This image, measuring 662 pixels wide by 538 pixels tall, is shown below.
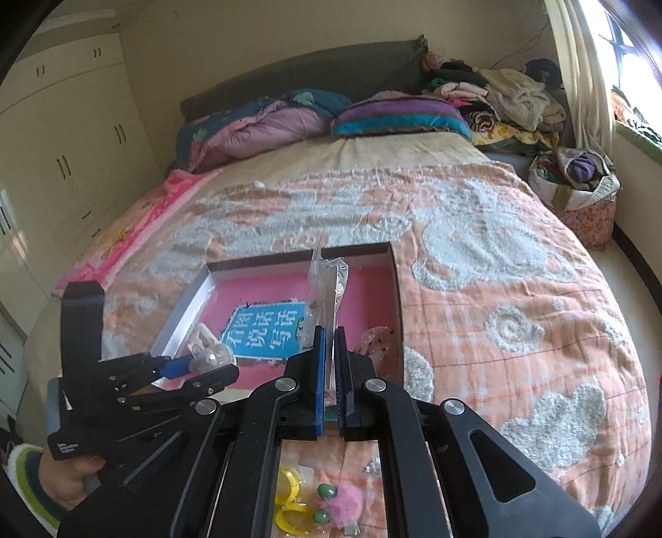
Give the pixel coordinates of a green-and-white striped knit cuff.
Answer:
(25, 476)

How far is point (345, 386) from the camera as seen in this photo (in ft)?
0.267

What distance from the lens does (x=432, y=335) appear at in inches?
9.73

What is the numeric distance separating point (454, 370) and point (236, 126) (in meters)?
1.362

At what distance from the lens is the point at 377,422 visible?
66 millimetres

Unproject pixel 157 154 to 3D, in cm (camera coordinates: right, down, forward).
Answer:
(-197.7, -133.7, 219.6)

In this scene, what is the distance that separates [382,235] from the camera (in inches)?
16.15

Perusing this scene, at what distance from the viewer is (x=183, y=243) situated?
0.553 metres

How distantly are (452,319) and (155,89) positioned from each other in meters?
3.120

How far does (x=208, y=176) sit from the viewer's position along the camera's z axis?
1085 millimetres

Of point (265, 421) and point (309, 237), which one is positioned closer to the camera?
point (265, 421)

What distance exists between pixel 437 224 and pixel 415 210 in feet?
0.212

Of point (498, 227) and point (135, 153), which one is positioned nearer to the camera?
point (498, 227)

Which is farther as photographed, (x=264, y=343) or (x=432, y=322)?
(x=264, y=343)

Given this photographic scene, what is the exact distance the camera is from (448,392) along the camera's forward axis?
197 mm

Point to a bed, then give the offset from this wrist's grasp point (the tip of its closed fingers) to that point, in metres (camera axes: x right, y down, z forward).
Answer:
(476, 257), offset (0.210, -0.056, 0.192)

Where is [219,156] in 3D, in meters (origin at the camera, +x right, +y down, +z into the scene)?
(-0.595, -0.620, 1.188)

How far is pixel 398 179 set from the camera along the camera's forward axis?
573 millimetres

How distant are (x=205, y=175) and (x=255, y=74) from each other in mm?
1239
